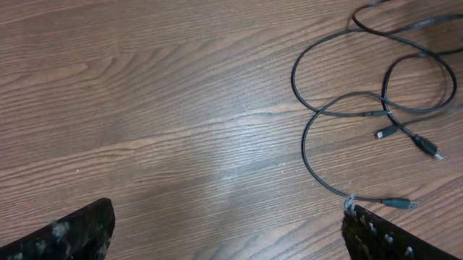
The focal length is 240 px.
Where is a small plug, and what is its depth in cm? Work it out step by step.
Position in the image: (428, 147)
Opposite edges: (413, 137), (443, 158)
Size in pixels = sqrt((443 - 413)**2 + (158 - 137)**2) = 37 px
True size ~ 5.1 cm
Depth = focal length * true size / size in pixels = 240 * 5.1 / 37 = 33.1 cm
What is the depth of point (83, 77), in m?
0.33
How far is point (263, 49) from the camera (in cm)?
35.2
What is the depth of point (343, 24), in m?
0.37
